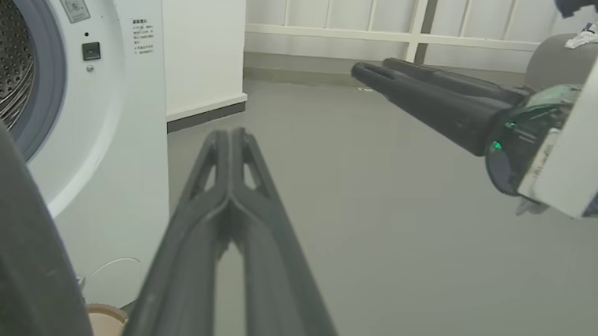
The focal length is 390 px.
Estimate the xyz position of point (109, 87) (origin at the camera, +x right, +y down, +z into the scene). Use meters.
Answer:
(-0.254, -0.107, 0.478)

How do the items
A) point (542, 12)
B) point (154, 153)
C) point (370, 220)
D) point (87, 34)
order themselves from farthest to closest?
point (542, 12) → point (370, 220) → point (154, 153) → point (87, 34)

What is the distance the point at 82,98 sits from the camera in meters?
0.460

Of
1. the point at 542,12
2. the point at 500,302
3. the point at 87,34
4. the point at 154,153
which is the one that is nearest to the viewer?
the point at 87,34

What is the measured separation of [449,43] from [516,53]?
313mm

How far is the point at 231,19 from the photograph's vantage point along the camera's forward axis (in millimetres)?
1262

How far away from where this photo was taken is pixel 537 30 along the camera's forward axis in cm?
190.0

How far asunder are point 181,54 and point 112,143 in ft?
2.502

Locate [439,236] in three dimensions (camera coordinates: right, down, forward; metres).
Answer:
(0.322, 0.157, 0.993)

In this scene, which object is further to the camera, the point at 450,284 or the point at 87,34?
the point at 450,284

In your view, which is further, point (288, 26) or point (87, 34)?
point (288, 26)

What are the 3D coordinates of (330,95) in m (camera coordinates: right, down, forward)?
(0.136, -0.322, 1.736)

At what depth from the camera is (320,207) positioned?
1.037 m

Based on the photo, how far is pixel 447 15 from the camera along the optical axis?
190.9cm

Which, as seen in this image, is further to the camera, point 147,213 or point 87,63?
point 147,213

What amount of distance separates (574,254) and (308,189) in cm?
62.7

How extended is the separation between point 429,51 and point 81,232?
1919mm

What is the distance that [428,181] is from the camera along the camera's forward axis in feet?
3.927

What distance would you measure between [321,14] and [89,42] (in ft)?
5.382

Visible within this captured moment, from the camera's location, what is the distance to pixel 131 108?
1.635 ft

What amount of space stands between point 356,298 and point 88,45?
66.1cm

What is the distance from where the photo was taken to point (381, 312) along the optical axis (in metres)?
0.787

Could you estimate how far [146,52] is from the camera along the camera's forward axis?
0.476 metres
